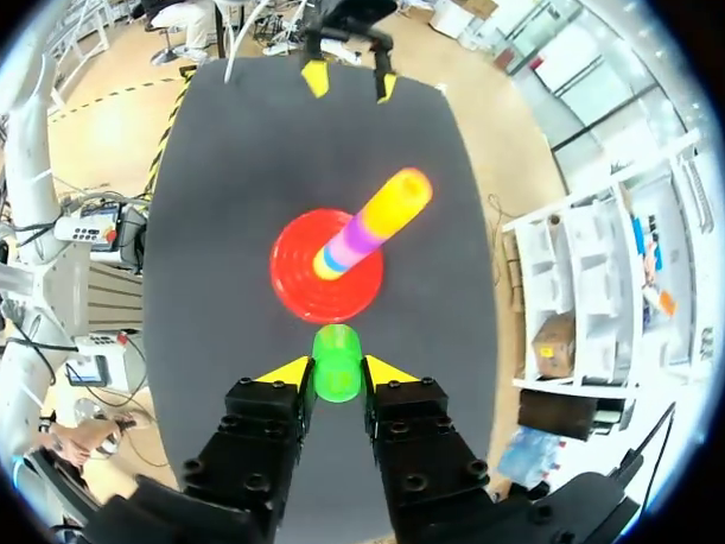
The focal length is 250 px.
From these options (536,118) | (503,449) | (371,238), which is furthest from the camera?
(536,118)

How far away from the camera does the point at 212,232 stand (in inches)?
13.17

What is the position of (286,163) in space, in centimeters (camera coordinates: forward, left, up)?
(38.7, 12.8, 18.6)

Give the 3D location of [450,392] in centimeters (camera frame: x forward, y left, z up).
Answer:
(42.1, -17.1, -23.0)

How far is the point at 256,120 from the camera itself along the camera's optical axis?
380mm

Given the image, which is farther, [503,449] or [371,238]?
[503,449]

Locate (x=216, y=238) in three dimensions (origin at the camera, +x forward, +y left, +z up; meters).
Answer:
(0.335, 0.222, 0.052)

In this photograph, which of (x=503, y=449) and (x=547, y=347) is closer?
(x=547, y=347)

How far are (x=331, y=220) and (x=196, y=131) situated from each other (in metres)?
0.32

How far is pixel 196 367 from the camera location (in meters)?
0.30

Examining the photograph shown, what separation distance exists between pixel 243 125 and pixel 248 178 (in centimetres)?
12.4

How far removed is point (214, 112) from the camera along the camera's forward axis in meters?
0.35

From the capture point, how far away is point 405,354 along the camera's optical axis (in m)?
0.40

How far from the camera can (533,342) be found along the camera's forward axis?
1318 millimetres

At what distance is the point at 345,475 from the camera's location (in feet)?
1.10

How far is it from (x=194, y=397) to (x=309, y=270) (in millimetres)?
274

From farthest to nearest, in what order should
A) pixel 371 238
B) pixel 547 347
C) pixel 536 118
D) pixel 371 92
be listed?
pixel 536 118 > pixel 547 347 > pixel 371 92 > pixel 371 238

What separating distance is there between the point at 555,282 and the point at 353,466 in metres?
1.52

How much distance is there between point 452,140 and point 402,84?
196mm

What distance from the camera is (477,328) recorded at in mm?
459

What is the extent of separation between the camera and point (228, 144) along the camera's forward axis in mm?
358

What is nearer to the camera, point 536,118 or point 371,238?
point 371,238

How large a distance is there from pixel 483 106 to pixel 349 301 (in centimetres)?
244.1
